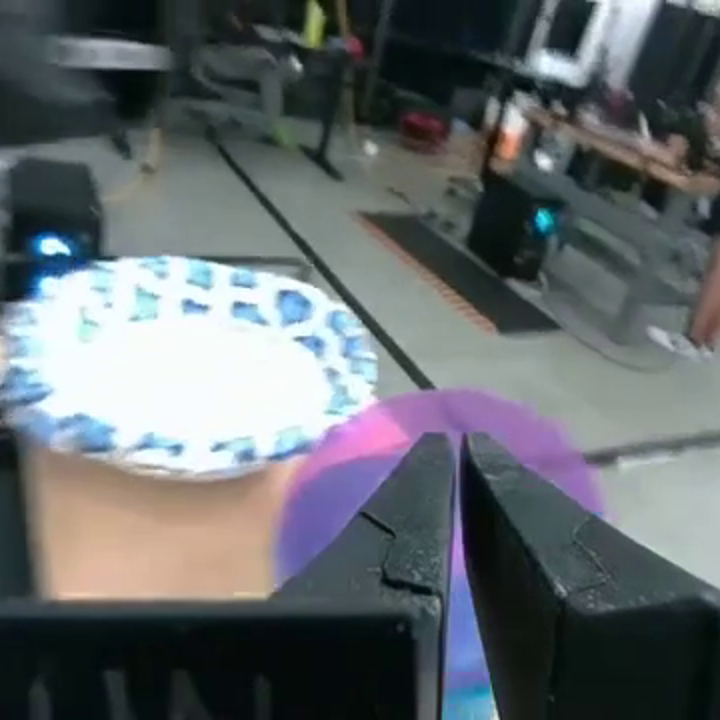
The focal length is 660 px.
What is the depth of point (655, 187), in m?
3.163
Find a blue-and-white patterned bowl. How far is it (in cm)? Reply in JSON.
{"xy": [191, 363], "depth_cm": 37.2}
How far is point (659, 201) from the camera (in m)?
3.167
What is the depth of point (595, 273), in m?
3.610
